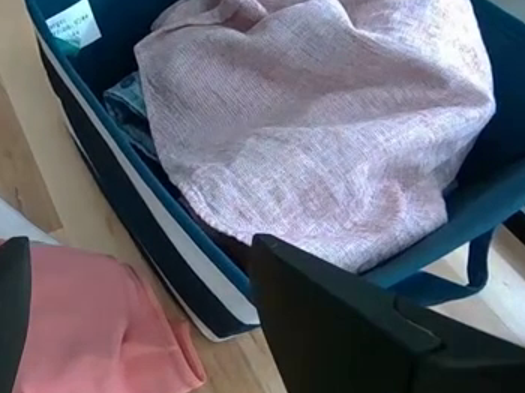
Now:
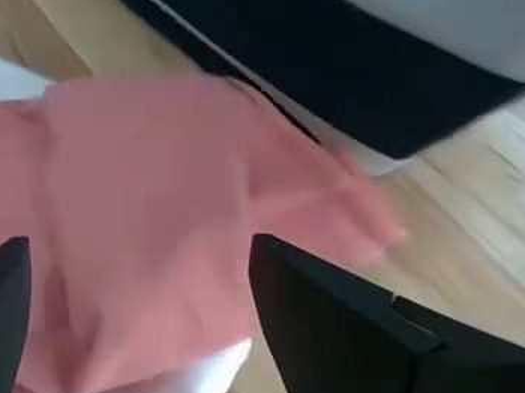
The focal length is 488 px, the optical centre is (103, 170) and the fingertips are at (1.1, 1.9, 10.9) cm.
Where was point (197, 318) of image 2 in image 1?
out of view
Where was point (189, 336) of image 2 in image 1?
out of view
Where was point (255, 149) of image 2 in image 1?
[133, 315]
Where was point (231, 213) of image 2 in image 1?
[109, 350]
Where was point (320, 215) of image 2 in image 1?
[157, 362]
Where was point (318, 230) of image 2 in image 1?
[154, 371]
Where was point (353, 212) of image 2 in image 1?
[176, 365]
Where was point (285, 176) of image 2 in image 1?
[145, 335]
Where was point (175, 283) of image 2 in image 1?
[67, 384]
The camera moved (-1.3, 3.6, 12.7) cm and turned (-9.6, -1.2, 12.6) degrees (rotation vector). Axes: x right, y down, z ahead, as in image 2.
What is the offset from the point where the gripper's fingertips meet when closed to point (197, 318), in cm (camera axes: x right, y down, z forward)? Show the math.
Match in image 1: out of view, so can't triangulate
Depth by eye ~ 13.7 cm
Right of the camera = (x - centre x) * depth / focal length = (197 - 103) * 13.7 / 488 = 2.6 cm
Down from the camera = (y - centre y) * depth / focal length = (318 - 170) * 13.7 / 488 = 4.2 cm
Offset = (right, down, depth) - fingertips = (2.6, 4.2, 13.7) - (1.1, 1.9, 10.9) = (1.5, 2.3, 2.8) cm
Between the fingers? no
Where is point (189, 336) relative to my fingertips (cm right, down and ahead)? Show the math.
Match in image 1: out of view, so can't triangulate
Depth by eye ~ 13.8 cm
Right of the camera = (x - centre x) * depth / focal length = (189 - 103) * 13.8 / 488 = 2.4 cm
Down from the camera = (y - centre y) * depth / focal length = (336 - 170) * 13.8 / 488 = 4.7 cm
Offset = (right, down, depth) - fingertips = (2.4, 4.7, 13.8) - (1.1, 1.9, 10.9) = (1.3, 2.8, 2.9) cm
Between the fingers? no
